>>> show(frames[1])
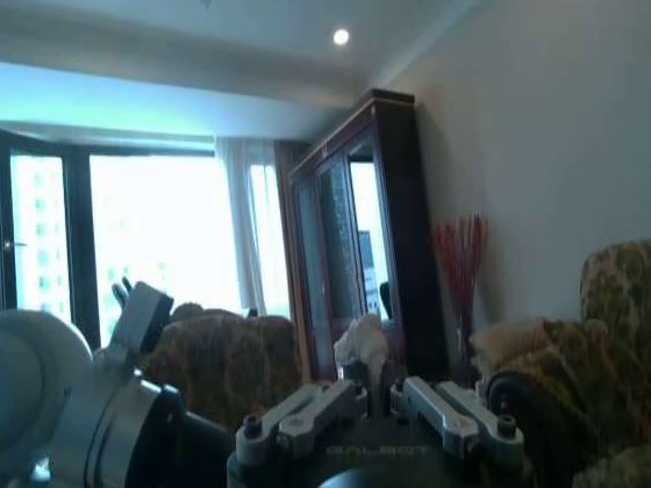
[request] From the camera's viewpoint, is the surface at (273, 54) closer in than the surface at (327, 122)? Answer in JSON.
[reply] {"result": true}
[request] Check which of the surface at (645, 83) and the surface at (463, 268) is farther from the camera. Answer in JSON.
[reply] {"result": "surface at (463, 268)"}
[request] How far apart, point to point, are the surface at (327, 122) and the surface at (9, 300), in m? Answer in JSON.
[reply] {"result_m": 2.92}
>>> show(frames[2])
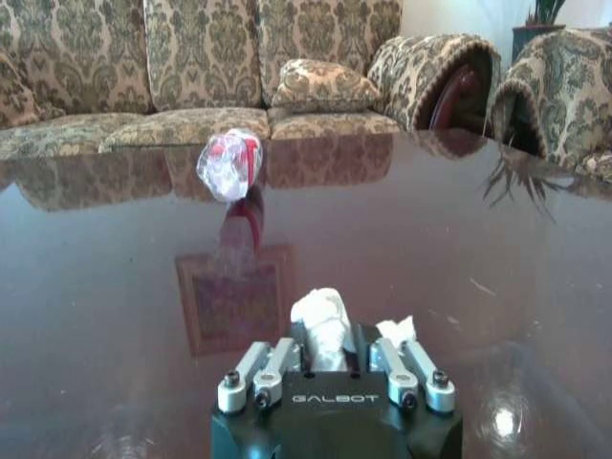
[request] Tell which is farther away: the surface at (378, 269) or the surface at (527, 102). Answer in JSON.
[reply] {"result": "surface at (527, 102)"}
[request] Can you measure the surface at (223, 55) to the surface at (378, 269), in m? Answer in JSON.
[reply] {"result_m": 1.46}
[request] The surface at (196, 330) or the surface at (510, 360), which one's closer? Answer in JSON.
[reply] {"result": "surface at (510, 360)"}
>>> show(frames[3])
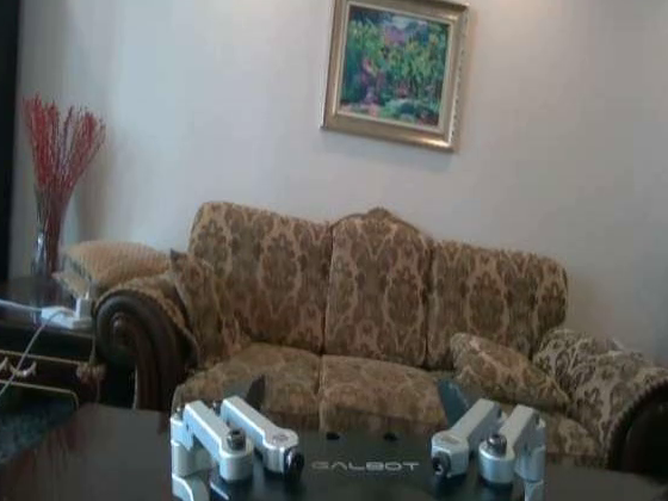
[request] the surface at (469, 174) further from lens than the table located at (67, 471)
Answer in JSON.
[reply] {"result": true}
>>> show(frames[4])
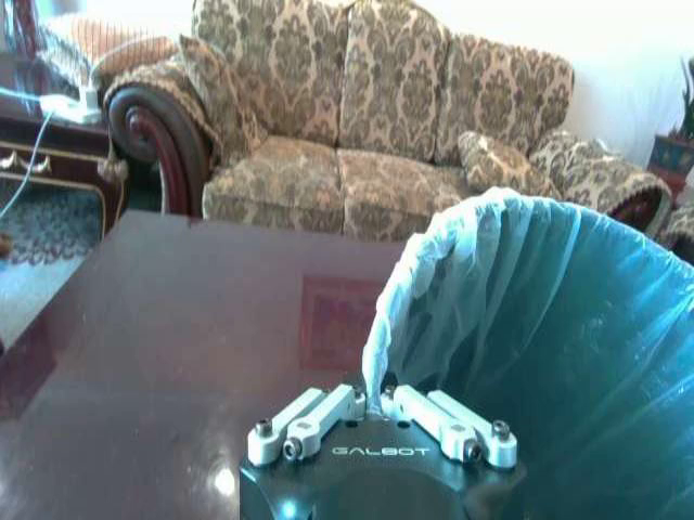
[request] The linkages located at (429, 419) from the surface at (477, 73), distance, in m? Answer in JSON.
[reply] {"result_m": 1.95}
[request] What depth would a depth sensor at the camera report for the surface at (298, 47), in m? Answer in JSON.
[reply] {"result_m": 1.71}
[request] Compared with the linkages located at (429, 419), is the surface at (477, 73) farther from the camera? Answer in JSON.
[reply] {"result": true}
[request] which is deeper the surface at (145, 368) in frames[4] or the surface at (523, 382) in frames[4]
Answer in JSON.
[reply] {"result": "surface at (145, 368) in frames[4]"}
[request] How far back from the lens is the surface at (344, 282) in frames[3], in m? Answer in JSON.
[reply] {"result_m": 2.01}
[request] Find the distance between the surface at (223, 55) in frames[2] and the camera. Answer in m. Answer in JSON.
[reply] {"result_m": 1.50}
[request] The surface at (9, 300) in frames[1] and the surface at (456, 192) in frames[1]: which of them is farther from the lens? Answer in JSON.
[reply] {"result": "surface at (9, 300) in frames[1]"}
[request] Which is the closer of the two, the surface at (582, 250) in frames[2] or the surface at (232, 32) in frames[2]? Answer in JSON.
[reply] {"result": "surface at (582, 250) in frames[2]"}
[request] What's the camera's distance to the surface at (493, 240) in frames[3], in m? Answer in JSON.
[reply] {"result_m": 2.33}
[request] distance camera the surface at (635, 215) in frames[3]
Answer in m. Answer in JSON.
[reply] {"result_m": 2.35}
